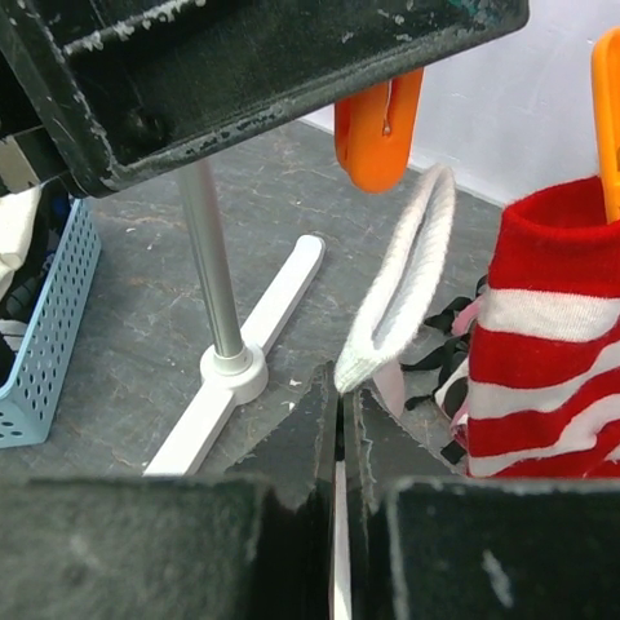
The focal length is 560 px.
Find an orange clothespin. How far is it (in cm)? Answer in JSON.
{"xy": [376, 113], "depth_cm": 11.8}
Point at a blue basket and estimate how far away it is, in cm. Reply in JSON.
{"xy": [3, 419], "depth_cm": 42.9}
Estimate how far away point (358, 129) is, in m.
0.12
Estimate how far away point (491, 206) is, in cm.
68.6
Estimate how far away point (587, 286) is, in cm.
13.9
